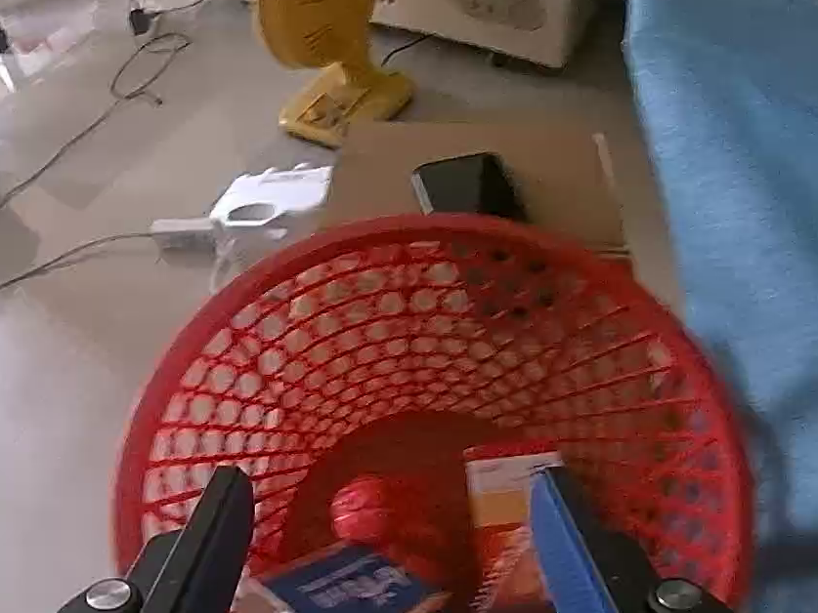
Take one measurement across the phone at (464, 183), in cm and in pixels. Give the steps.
Real size: about 7.8 cm
Opposite edges: (412, 179), (513, 187)
Apparent size = sqrt((513 - 412)^2 + (187 - 179)^2) = 101 px
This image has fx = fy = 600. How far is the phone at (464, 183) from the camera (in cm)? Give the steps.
Distance from the camera = focal length * real size / apparent size = 600 * 7.8 / 101 = 46.3 cm
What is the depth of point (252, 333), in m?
0.27
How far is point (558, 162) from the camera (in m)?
0.46
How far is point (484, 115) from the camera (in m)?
1.14
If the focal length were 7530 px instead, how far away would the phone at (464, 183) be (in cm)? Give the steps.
Distance from the camera = focal length * real size / apparent size = 7530 * 7.8 / 101 = 581.5 cm
